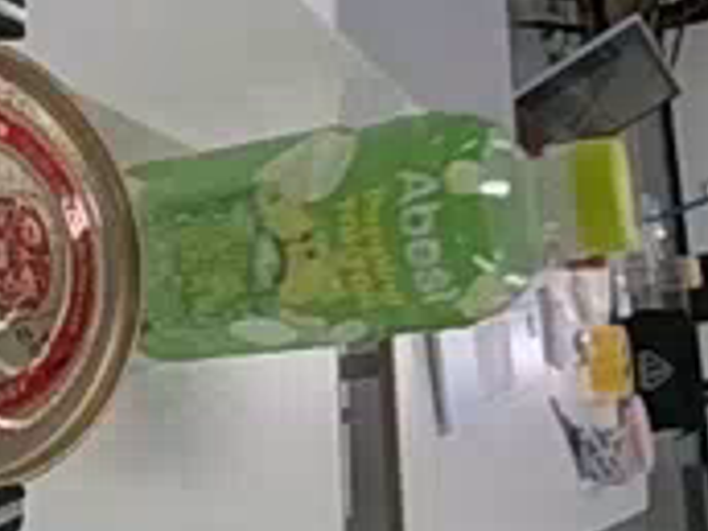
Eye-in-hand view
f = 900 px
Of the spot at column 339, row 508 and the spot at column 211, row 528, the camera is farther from the spot at column 339, row 508.
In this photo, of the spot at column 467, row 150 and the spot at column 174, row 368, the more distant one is the spot at column 174, row 368.
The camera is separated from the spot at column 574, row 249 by 22.9 cm.
